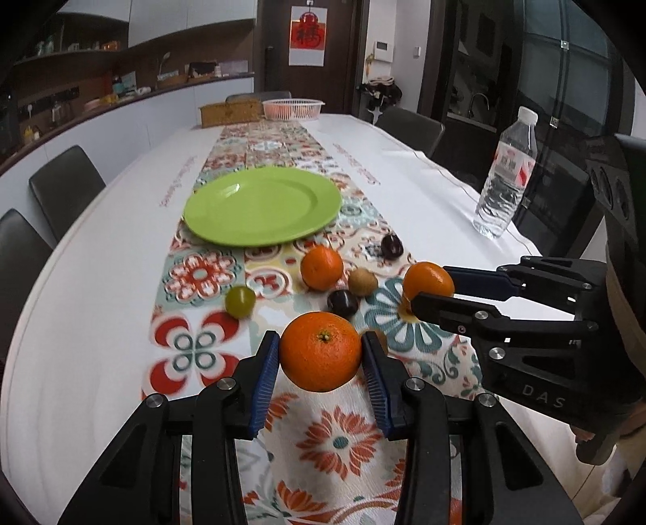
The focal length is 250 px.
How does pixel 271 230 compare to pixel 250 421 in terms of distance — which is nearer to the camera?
pixel 250 421

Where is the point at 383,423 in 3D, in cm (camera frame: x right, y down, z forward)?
(2.0, 4.8, 6.8)

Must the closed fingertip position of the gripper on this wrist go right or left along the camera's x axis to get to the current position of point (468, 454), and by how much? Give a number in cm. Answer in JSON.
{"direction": "right", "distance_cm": 4.6}

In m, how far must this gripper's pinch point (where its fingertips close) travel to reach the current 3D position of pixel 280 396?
0.069

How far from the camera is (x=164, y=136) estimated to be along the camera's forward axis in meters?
1.456

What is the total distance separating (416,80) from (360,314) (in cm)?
213.7

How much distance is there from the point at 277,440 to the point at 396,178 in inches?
18.86

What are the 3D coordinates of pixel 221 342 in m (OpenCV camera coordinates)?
(-0.082, 0.057, 0.191)

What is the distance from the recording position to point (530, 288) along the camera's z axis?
12.1cm

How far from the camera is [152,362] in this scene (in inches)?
6.60

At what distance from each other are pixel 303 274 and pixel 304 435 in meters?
0.137

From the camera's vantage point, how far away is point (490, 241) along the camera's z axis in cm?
33.1

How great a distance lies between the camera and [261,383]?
0.260ft

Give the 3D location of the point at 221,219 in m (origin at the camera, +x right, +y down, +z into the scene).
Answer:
(-0.131, -0.073, 0.306)

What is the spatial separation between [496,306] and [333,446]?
0.763ft

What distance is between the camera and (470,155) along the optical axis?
1879 mm

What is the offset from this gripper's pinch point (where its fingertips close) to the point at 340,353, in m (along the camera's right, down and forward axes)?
(0.009, 0.000, -0.026)

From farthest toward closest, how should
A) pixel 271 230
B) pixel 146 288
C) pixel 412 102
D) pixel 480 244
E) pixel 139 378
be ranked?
pixel 412 102, pixel 480 244, pixel 271 230, pixel 146 288, pixel 139 378

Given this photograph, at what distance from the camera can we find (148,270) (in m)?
0.243

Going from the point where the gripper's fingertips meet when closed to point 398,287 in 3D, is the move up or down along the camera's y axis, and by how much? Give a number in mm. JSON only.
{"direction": "up", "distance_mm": 21}

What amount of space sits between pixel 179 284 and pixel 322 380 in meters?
0.201

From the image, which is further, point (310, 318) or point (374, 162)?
point (374, 162)

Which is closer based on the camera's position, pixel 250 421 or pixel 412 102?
pixel 250 421

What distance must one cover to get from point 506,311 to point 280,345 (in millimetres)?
265

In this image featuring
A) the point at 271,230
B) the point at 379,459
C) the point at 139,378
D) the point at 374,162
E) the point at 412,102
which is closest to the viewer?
the point at 379,459

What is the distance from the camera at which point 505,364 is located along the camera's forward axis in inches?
2.81

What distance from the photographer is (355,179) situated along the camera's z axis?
1.431 feet
